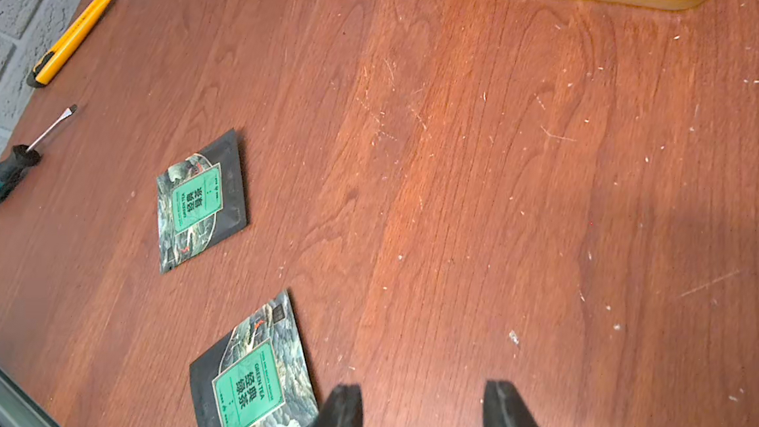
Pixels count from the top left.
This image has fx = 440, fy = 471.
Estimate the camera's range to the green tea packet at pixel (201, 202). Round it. 34 centimetres
